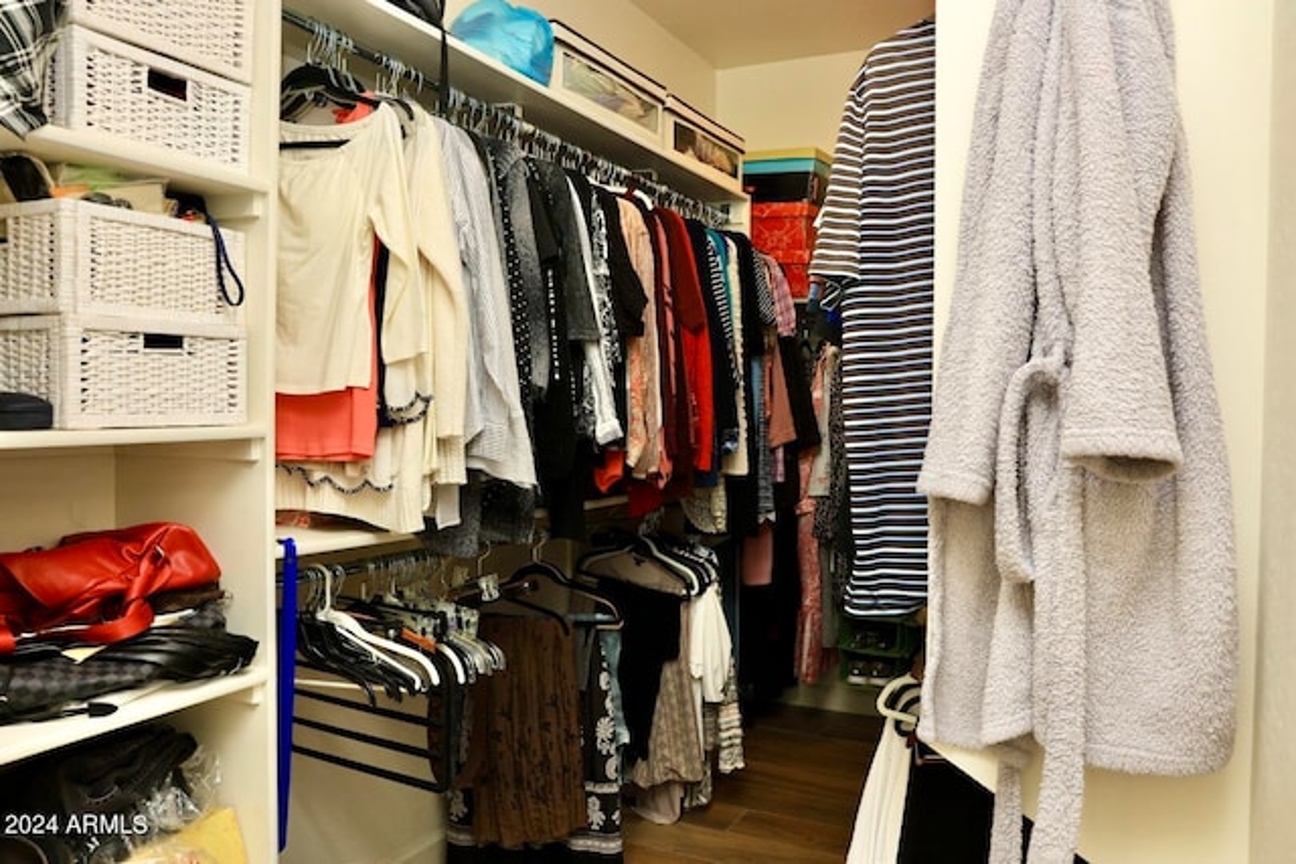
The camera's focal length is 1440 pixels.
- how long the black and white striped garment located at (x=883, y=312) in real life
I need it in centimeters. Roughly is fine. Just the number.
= 86
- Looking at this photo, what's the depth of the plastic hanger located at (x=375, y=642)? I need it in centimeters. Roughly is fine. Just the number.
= 266
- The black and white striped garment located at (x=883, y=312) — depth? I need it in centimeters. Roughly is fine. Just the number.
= 218
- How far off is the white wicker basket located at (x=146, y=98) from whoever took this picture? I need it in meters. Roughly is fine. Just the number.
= 2.21
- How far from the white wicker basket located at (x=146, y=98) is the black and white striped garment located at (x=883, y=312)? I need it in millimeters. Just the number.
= 1175
